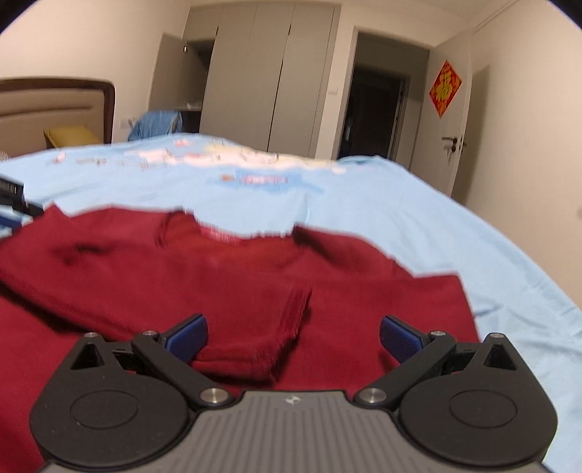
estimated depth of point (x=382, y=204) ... 515 millimetres
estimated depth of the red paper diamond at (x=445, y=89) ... 1780 millimetres
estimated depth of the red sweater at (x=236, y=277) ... 188 millimetres
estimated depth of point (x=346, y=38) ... 2099 millimetres
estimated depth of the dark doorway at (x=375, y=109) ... 3786 millimetres
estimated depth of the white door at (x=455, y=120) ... 1670 millimetres
